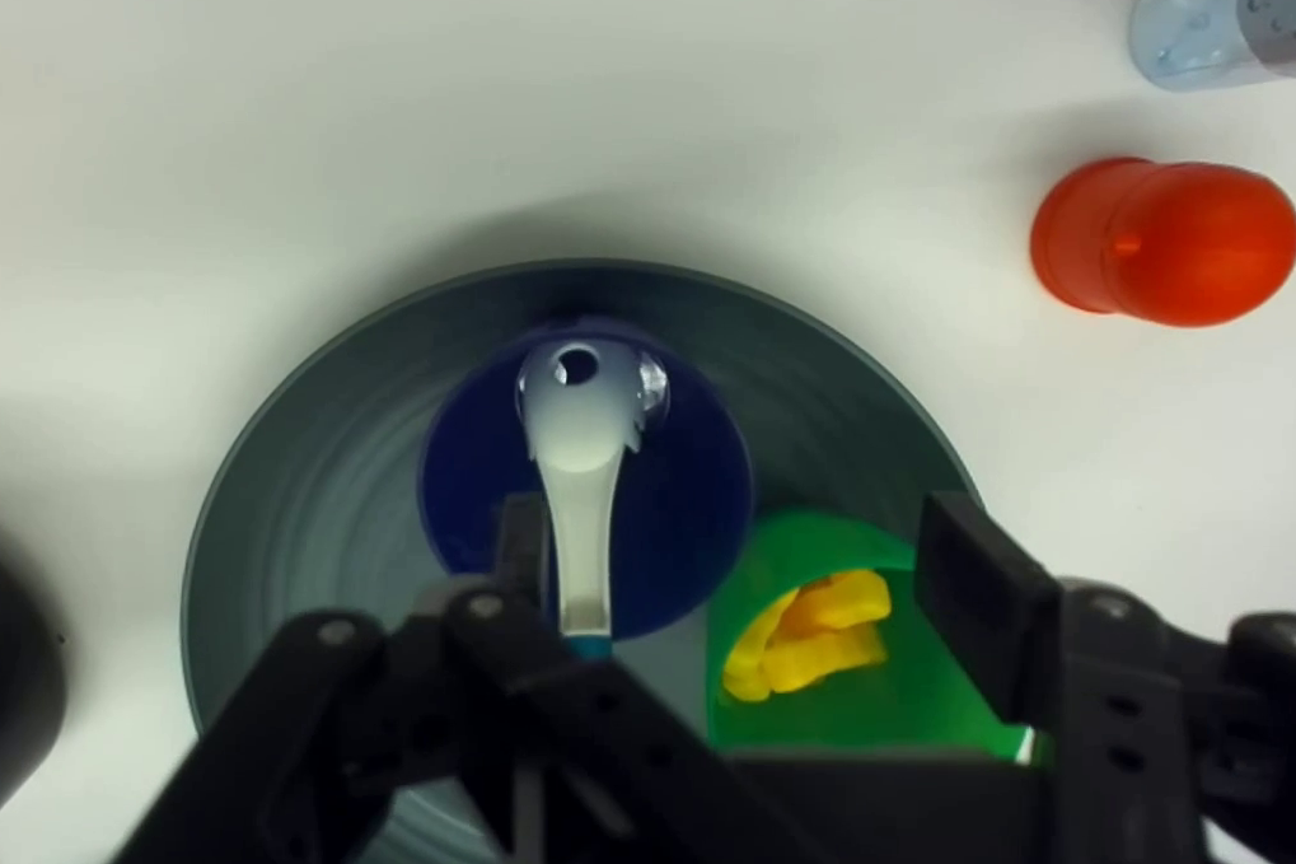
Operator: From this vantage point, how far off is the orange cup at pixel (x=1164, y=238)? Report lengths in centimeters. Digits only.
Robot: 22.6
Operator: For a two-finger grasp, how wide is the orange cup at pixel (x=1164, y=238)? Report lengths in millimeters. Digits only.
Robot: 40
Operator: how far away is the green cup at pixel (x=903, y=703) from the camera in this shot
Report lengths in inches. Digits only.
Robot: 10.4
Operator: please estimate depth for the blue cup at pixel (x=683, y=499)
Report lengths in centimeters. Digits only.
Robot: 23.7
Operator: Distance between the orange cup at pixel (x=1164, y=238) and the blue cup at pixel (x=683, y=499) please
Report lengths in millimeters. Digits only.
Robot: 132
